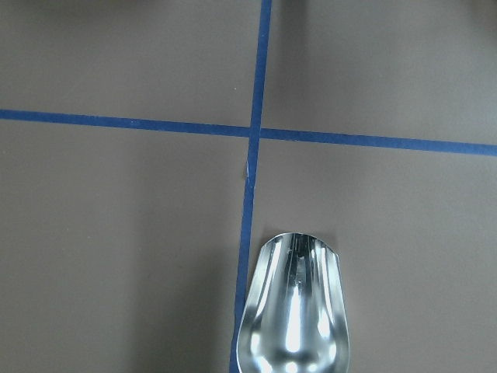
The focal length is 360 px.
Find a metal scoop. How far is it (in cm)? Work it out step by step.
Position in the image: (293, 311)
Opposite edges: (245, 303), (344, 303)
Span in the image = 344 − 245 = 99 px
True span ≈ 9.0 cm
Distance from the camera = focal length × true span / span in the image = 360 × 9.0 / 99 = 32.7 cm
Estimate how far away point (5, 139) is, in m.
0.366
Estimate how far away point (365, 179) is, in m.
0.341
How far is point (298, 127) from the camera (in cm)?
34.6
